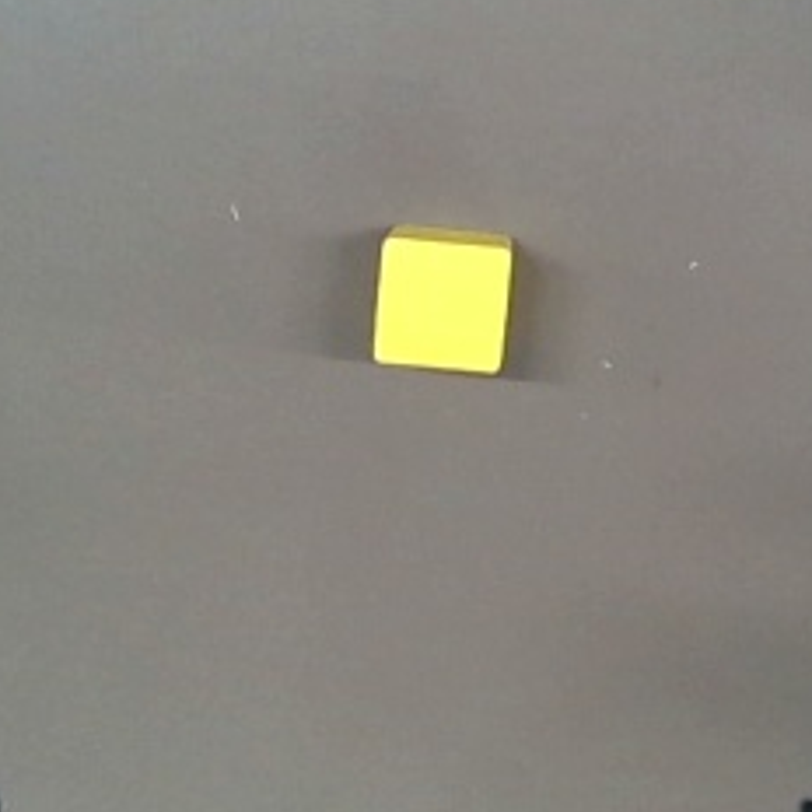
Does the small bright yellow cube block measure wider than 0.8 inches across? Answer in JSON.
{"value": true}

